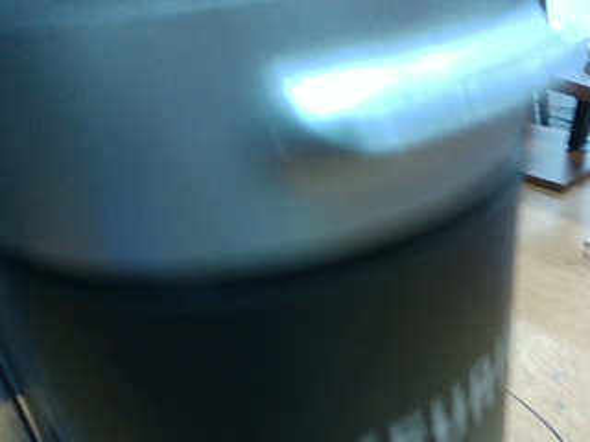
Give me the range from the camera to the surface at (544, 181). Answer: 70.8 cm
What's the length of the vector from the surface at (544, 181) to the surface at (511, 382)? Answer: 35.7 cm
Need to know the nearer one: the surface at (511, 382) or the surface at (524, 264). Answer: the surface at (511, 382)
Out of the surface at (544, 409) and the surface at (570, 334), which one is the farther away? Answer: the surface at (570, 334)
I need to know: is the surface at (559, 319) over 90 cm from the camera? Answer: no
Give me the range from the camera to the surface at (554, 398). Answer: 41.2 cm
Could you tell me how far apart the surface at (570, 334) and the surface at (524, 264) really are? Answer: 10.9 cm
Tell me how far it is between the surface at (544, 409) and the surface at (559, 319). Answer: 10.8 cm
